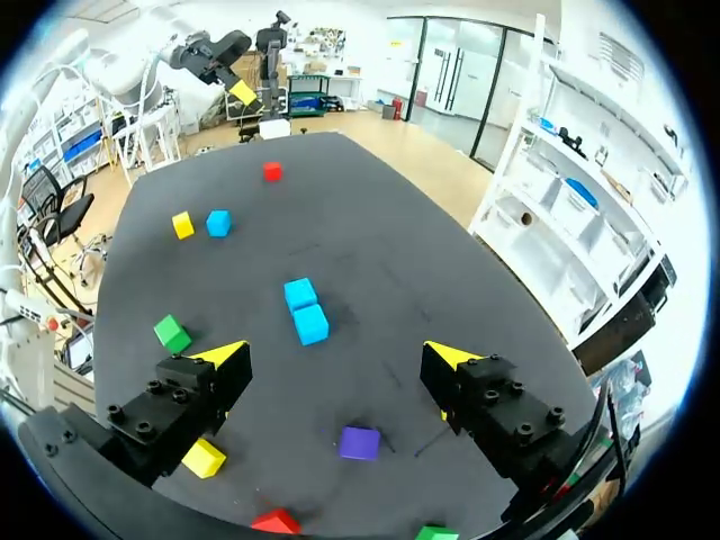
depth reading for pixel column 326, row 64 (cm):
324.1
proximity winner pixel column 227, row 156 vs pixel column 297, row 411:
pixel column 297, row 411
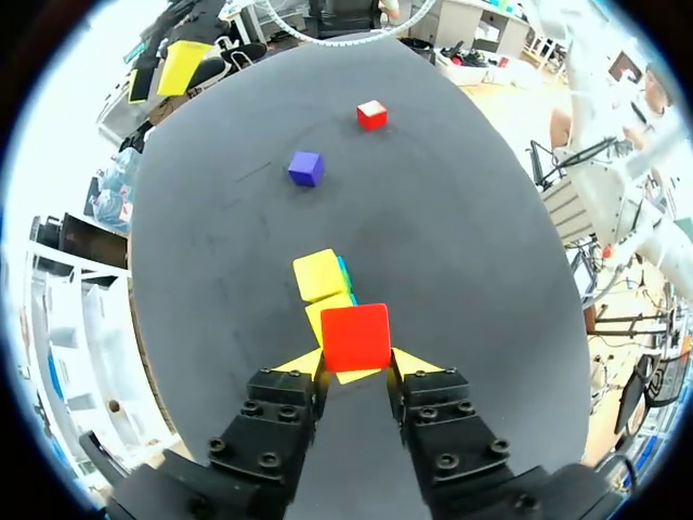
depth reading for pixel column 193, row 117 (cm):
32.4
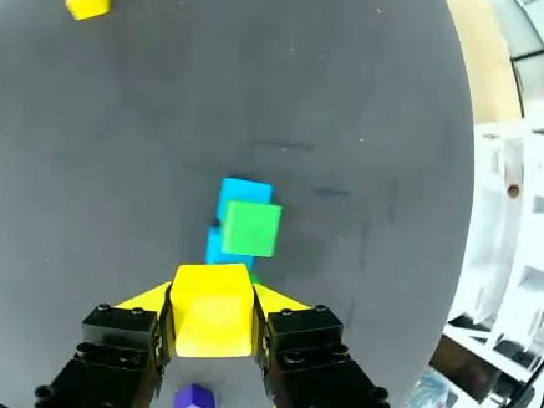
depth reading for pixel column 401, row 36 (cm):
23.6
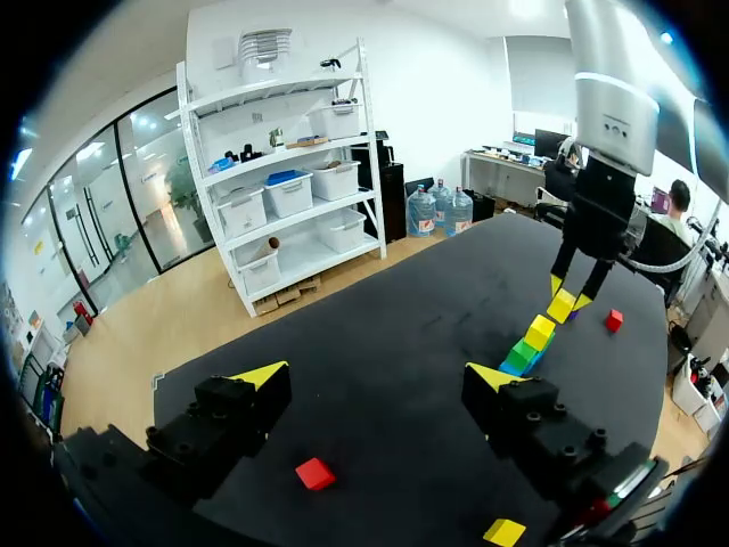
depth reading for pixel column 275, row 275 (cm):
146.3
